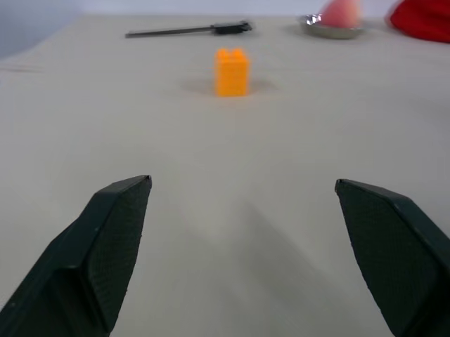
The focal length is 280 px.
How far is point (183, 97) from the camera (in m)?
0.278
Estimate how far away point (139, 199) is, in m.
0.090
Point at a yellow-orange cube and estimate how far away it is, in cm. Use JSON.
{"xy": [233, 70], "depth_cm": 28.4}
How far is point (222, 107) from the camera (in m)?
0.264
